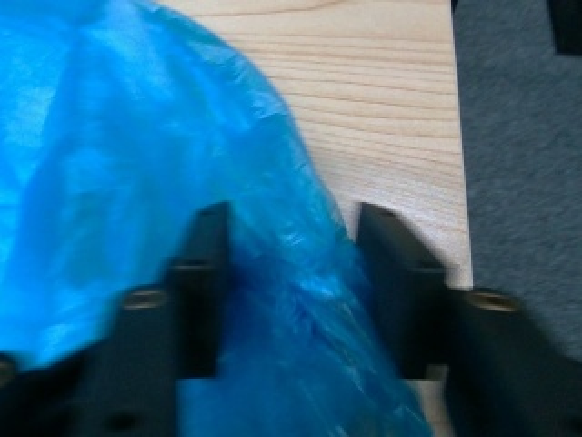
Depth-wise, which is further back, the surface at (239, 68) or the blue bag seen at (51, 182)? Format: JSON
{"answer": "surface at (239, 68)"}
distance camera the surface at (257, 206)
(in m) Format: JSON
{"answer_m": 0.097}
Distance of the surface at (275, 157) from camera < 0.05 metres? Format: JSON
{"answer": false}
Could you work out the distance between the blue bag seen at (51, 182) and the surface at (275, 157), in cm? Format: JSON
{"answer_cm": 6.2}
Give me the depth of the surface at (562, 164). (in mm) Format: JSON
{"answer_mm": 839}
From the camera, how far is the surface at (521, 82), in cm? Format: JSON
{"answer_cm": 91.9}
